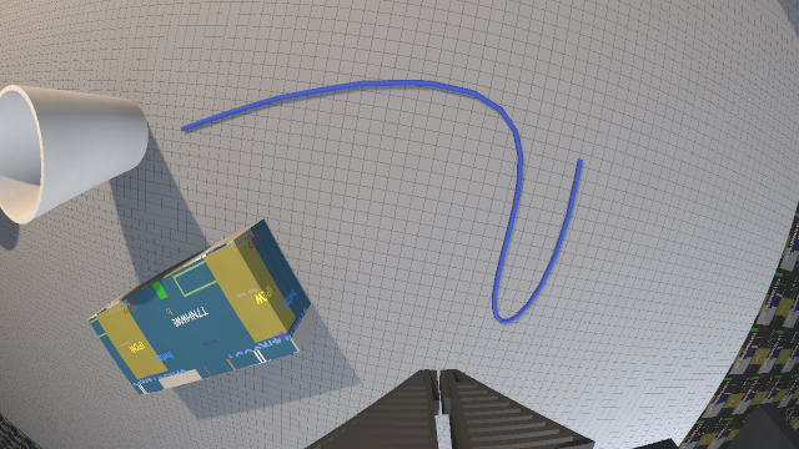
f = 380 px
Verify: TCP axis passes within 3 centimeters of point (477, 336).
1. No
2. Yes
1
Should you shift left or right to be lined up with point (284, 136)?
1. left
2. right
1
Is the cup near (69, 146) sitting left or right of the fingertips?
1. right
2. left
2
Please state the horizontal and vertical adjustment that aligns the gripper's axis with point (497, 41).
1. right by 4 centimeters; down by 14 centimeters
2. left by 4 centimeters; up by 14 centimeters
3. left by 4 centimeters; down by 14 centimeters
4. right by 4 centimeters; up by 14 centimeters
4
